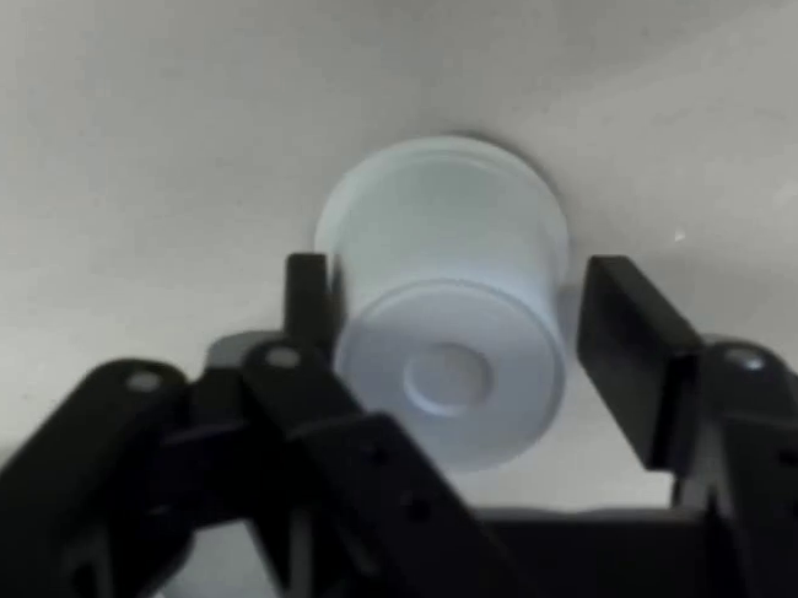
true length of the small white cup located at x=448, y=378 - 6.1 centimeters.
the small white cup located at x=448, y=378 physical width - 3.7 centimeters.
